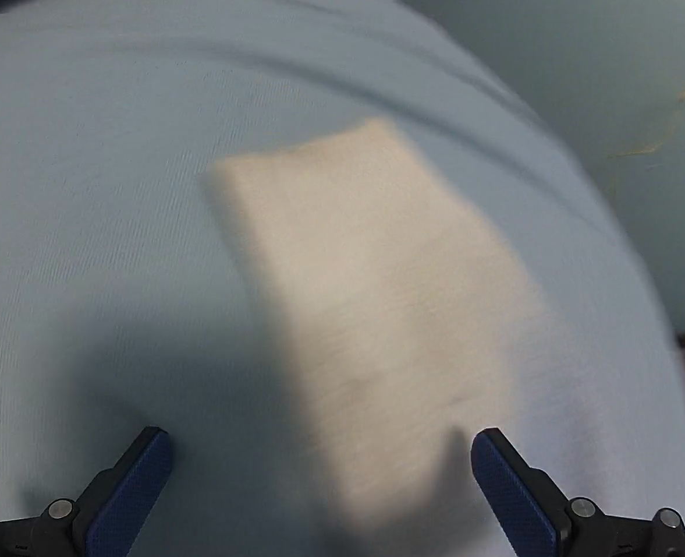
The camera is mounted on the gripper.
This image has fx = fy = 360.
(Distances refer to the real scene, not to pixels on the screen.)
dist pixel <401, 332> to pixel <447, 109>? 20.4 centimetres
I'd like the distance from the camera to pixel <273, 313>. 12.5 centimetres
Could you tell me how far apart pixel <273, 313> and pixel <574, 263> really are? 24.3 centimetres
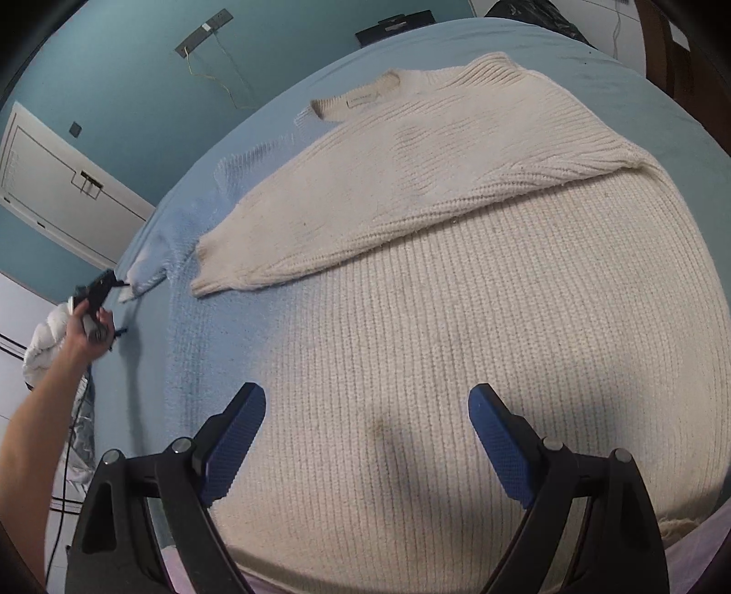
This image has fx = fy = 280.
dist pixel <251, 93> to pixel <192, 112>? 36.3 centimetres
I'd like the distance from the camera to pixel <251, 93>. 109.0 centimetres
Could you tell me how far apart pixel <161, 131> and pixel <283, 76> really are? 78.7 centimetres
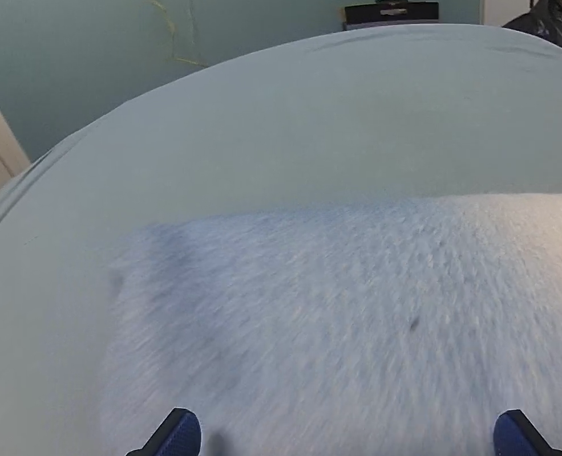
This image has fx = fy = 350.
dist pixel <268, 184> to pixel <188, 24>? 143.1 centimetres
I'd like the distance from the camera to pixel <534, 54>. 50.4 centimetres
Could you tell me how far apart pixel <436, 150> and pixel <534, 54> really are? 49.1 centimetres
